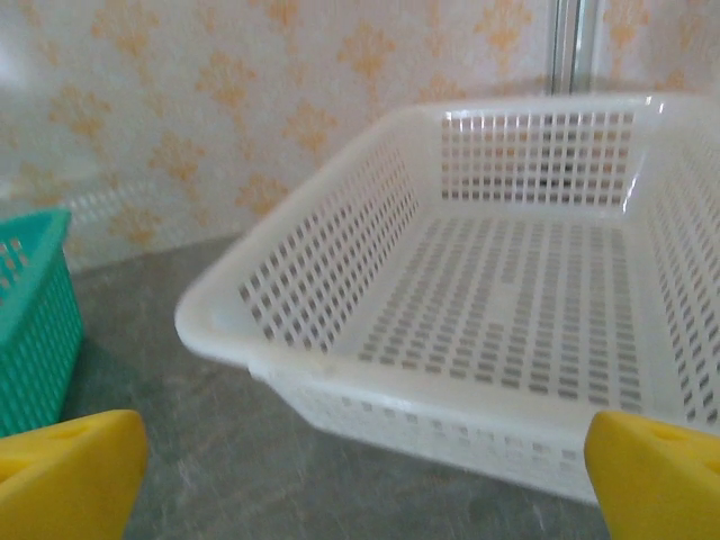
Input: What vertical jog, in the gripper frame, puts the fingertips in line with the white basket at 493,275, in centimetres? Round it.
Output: It's 9 cm down.
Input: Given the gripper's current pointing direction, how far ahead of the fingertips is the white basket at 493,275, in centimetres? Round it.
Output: Approx. 25 cm.
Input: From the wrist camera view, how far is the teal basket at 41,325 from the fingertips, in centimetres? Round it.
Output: Distance is 29 cm.
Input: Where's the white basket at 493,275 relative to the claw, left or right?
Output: Should be right.
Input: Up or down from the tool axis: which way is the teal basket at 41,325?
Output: It's down in the gripper's frame.
